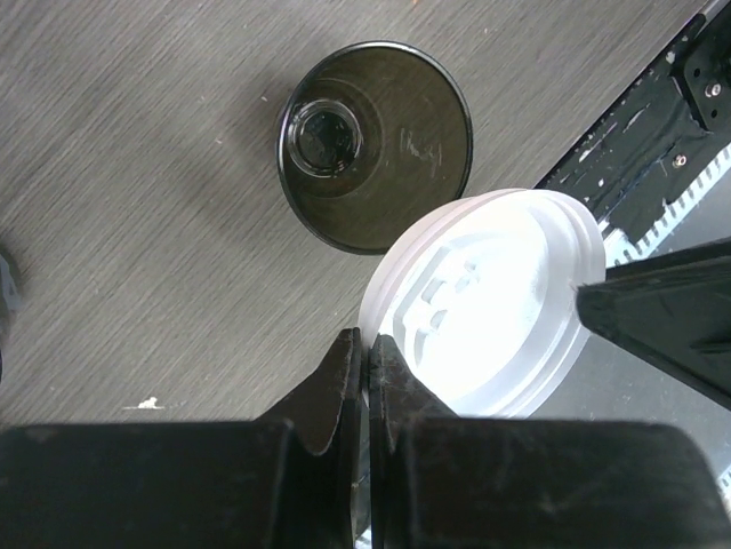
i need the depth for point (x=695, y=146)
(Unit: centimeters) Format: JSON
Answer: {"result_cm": 39.1}
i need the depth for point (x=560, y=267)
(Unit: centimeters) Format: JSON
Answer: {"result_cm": 15.9}
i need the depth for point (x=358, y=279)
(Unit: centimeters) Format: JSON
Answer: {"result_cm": 33.0}
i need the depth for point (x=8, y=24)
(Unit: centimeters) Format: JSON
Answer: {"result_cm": 22.7}
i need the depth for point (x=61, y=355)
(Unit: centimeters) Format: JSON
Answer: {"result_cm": 28.0}
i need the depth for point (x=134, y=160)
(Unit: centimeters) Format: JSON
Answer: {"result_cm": 26.2}
